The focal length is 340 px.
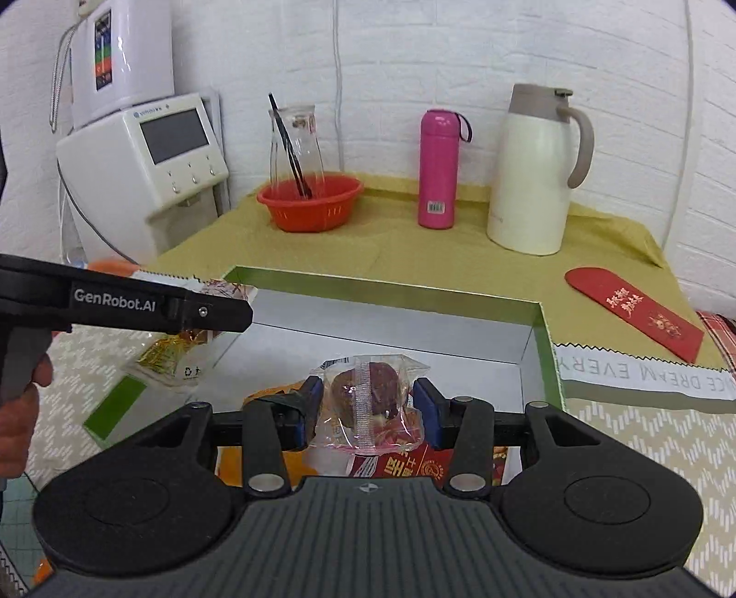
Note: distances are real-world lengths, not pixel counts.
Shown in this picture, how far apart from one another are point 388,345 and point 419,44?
0.502 meters

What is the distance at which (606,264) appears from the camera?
0.449m

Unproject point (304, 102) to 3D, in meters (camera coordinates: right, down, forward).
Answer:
(-0.126, -0.381, 0.579)

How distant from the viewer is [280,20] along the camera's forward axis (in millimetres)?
489

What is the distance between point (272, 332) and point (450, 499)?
301 millimetres

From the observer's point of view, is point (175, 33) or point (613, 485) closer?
point (613, 485)

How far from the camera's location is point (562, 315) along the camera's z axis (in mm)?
348

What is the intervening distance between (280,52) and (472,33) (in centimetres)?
36.4

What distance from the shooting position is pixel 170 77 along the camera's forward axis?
526mm

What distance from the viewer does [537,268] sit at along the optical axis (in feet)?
1.453

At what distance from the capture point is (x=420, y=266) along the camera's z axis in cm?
44.7

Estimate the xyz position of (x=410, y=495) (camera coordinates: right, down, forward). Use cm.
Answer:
(0.7, 3.3, 5.1)

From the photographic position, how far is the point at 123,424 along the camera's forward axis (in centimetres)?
18.0

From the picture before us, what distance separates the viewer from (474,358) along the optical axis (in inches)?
11.38

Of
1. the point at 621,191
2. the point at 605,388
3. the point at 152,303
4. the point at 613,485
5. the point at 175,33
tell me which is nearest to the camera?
the point at 613,485

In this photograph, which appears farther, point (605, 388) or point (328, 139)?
point (328, 139)

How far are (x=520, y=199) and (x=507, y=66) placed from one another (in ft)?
0.783
